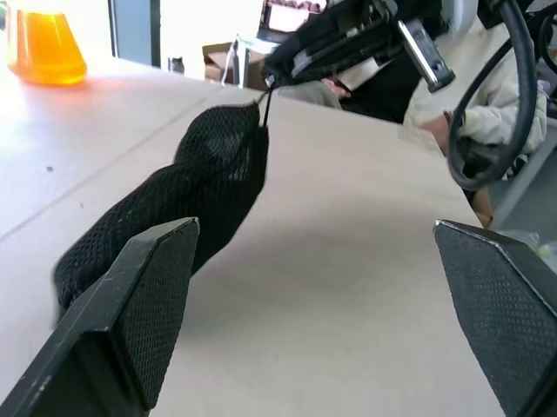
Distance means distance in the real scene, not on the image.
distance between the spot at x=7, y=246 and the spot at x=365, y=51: 254 mm
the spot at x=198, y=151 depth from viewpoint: 166 mm
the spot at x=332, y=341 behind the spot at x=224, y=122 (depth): 30 mm
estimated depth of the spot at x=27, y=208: 251 mm
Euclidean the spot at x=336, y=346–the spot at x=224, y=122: 141 mm
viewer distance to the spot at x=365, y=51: 200 mm
